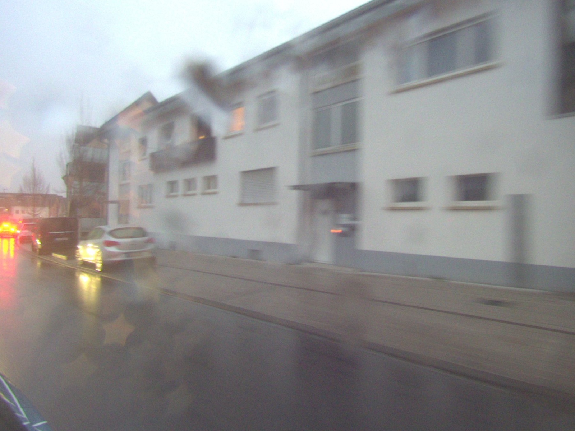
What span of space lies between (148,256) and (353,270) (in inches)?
264

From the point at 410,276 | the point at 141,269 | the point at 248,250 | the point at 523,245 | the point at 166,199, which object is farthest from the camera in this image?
the point at 166,199

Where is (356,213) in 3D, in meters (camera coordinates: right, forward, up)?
(2.04, 10.52, 0.06)

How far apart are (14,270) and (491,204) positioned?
14361mm

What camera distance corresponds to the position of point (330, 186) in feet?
36.8

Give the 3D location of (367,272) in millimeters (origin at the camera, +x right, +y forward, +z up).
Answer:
(2230, 9916, -1546)

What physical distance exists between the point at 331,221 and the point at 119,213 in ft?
58.3

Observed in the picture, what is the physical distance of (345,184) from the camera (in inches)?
423

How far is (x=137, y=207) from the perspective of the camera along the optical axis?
21.5 meters

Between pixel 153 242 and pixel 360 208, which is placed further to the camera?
pixel 153 242

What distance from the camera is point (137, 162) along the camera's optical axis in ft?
71.1

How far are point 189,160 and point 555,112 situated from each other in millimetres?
14301

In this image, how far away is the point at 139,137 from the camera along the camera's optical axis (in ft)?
70.6

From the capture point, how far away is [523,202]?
24.1 ft

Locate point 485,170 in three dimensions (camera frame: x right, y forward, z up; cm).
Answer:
(443, 792, 98)

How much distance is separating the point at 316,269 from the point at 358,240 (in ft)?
5.70

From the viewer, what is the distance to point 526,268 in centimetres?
728

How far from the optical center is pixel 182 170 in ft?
57.8

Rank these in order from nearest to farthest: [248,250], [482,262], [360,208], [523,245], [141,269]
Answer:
[523,245] < [482,262] < [360,208] < [141,269] < [248,250]

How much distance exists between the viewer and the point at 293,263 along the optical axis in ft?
39.3

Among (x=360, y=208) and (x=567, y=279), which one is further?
(x=360, y=208)

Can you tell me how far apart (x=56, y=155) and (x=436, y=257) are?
56.1ft

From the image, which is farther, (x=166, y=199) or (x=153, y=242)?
(x=166, y=199)
